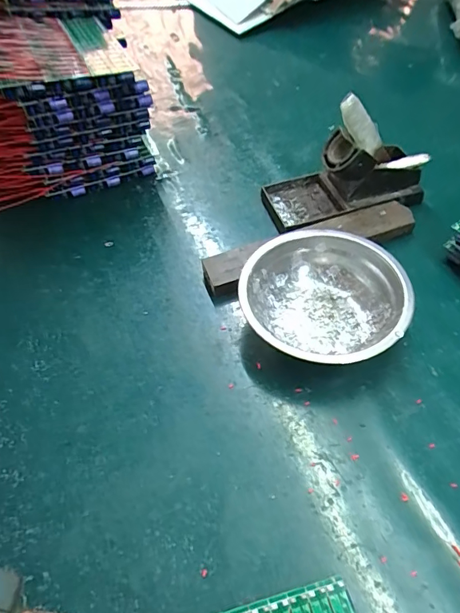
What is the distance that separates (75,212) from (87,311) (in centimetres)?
14.2

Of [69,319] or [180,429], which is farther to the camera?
[69,319]

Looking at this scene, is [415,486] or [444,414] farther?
[444,414]

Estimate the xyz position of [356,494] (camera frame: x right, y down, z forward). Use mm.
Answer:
(81, 121, 281)

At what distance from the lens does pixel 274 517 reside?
0.907ft

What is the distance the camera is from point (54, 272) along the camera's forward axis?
0.412 meters

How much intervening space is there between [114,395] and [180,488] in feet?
0.287

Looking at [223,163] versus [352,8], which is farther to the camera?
[352,8]

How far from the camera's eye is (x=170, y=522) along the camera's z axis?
276mm

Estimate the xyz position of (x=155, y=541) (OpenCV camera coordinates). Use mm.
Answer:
(-46, 145, 270)

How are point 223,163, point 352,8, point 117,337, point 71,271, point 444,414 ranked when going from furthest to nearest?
point 352,8 > point 223,163 > point 71,271 > point 117,337 > point 444,414

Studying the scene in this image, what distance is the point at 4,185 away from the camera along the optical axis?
0.455 m

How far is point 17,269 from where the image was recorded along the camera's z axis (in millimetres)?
418

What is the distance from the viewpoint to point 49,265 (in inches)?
16.40

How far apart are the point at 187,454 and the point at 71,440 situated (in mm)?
86

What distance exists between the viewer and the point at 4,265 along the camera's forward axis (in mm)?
421

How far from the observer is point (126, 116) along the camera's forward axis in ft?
1.437

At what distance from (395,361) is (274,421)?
0.352ft

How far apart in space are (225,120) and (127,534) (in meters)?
0.482

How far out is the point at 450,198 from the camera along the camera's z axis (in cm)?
44.2

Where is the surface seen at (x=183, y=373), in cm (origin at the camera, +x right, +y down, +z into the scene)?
(-3.7, 5.3, 34.3)

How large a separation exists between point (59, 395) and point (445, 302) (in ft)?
1.052

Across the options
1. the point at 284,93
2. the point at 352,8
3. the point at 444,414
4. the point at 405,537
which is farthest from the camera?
the point at 352,8
